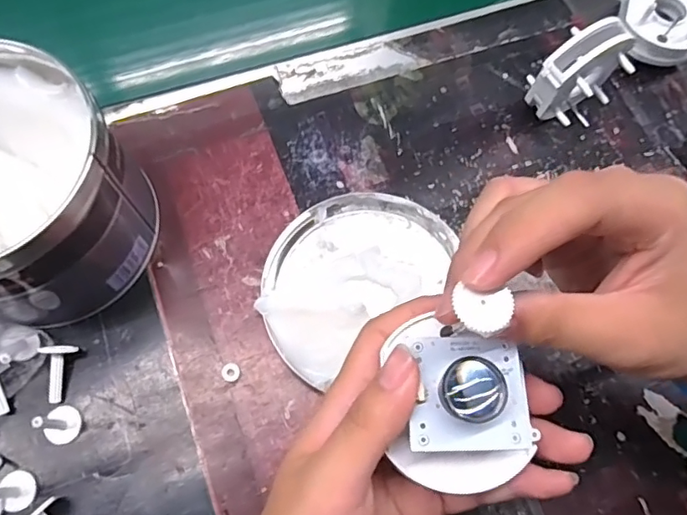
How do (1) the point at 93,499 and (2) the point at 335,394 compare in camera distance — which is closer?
(2) the point at 335,394

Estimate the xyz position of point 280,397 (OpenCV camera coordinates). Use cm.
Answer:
(-3.7, 8.2, 31.8)

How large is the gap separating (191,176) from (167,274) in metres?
0.071

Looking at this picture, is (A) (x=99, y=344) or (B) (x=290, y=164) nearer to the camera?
(A) (x=99, y=344)

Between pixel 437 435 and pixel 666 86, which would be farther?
pixel 666 86

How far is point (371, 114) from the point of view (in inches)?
15.20

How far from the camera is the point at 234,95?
392 millimetres

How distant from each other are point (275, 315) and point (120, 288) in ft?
0.318

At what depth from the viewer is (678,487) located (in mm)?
307

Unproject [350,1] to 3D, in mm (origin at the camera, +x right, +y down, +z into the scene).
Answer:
(12, -469, 993)

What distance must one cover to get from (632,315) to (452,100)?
0.235 m

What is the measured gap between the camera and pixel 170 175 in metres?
0.366

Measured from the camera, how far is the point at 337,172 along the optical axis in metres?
0.370

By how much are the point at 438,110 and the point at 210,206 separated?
174 mm

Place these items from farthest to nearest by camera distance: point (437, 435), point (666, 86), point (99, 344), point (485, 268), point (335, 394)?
point (666, 86), point (99, 344), point (335, 394), point (437, 435), point (485, 268)

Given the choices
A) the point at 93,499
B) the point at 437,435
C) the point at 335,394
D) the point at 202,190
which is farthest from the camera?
the point at 202,190

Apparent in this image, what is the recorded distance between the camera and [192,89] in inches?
15.65

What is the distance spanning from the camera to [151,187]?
0.360 metres

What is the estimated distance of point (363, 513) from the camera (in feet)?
0.656

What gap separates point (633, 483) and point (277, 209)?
0.267m

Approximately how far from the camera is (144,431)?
311 millimetres

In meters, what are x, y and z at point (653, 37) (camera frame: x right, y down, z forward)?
(0.220, -0.156, 0.385)

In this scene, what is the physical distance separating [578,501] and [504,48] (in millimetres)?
312
